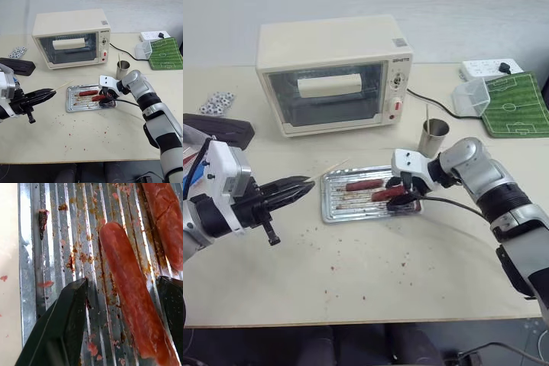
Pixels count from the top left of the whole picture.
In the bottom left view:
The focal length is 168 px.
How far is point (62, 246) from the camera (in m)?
0.11
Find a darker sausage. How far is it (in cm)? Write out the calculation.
Position in the image: (164, 213)
Edges: (153, 221), (181, 212)
Apparent size = sqrt((181 - 153)^2 + (221 - 212)^2) = 29 px
Physical size ≈ 1.9 cm
Distance = focal length * physical size / apparent size = 168 * 1.9 / 29 = 11.0 cm
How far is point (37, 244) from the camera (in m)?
0.11
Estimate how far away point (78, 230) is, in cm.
11.6
